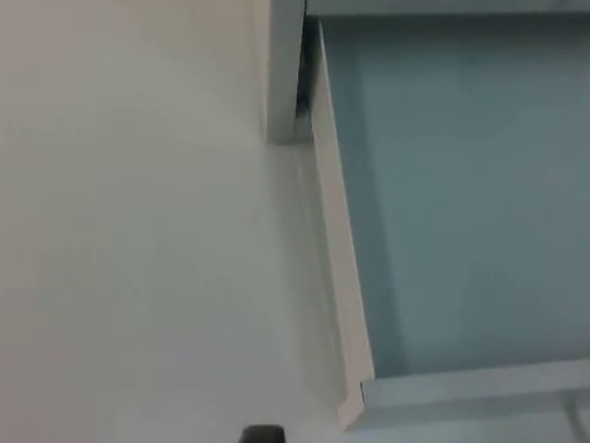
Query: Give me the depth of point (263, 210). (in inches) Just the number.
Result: 16.2
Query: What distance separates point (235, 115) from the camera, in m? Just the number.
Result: 0.440
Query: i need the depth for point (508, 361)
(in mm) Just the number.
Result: 379
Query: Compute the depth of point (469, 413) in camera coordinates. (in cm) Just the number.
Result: 34.6
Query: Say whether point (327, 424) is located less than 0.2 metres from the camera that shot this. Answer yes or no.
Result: no
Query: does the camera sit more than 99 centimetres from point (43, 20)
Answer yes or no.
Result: no
